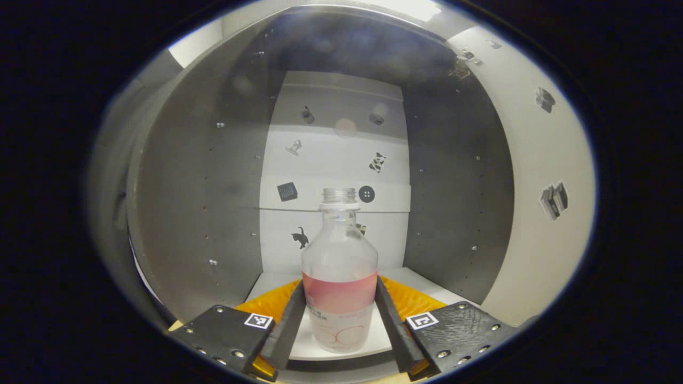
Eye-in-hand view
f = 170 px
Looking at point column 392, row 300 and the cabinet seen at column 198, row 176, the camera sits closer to point column 392, row 300.
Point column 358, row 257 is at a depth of eleven centimetres.
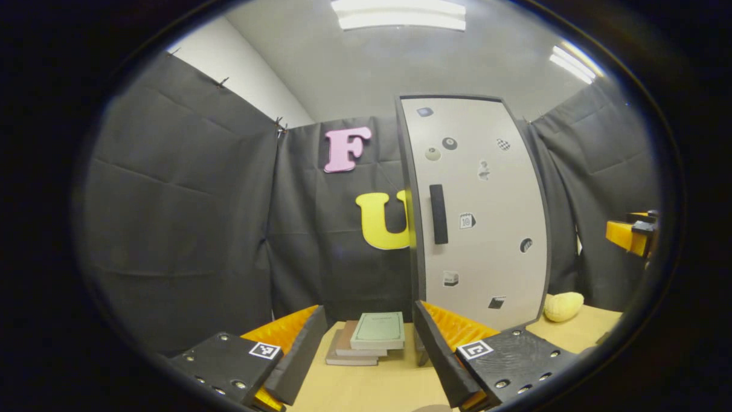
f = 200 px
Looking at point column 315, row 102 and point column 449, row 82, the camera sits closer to point column 449, row 82.
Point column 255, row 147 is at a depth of one hundred two centimetres.
